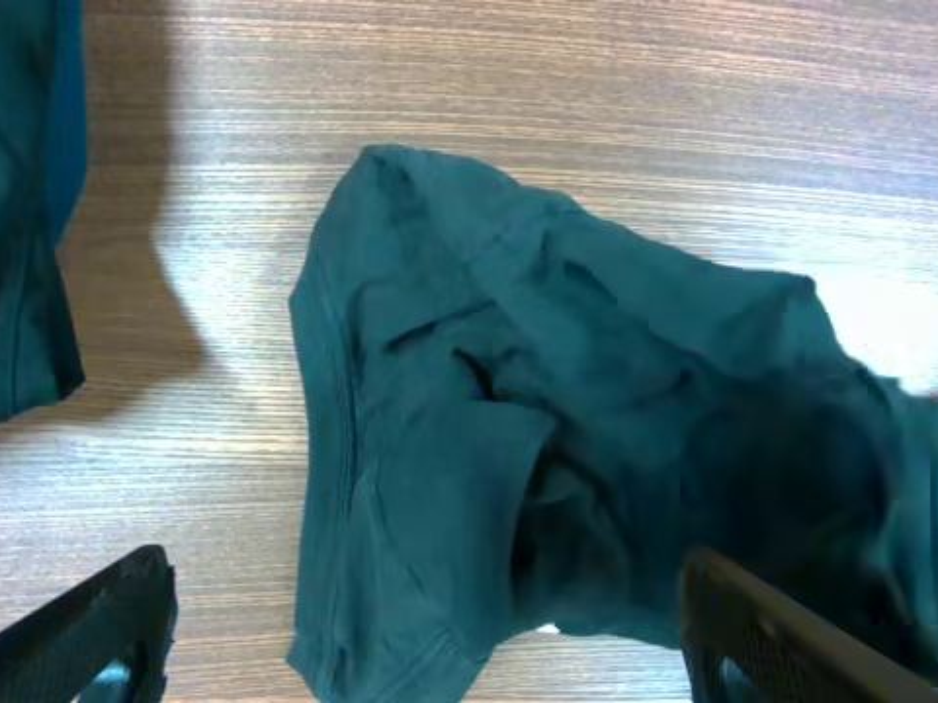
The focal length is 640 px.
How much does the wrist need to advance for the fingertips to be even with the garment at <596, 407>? Approx. 0.184 m.
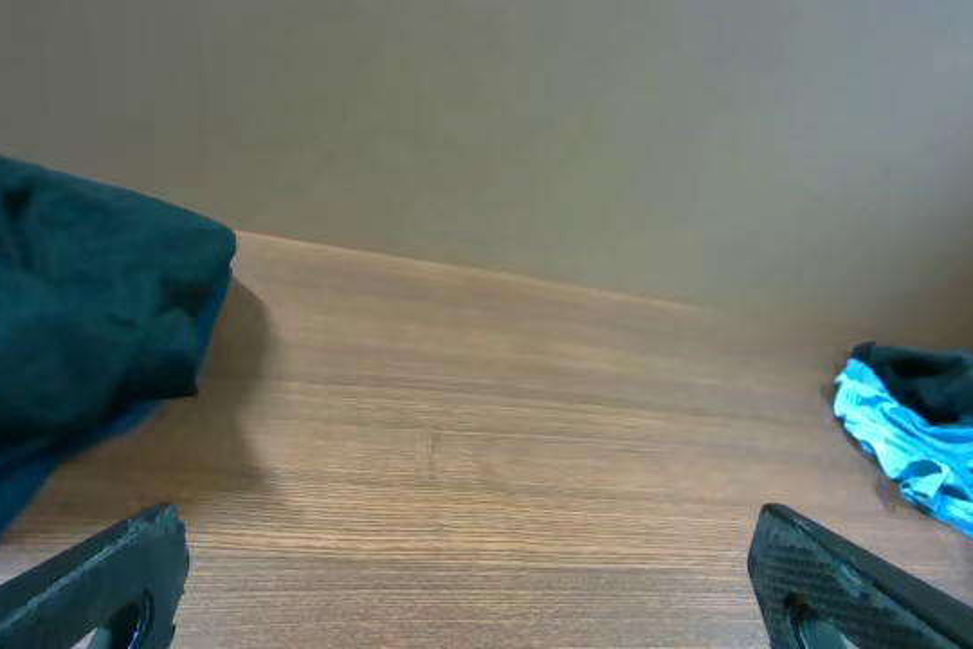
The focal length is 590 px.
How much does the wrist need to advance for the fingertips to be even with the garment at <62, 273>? Approx. 0.206 m.
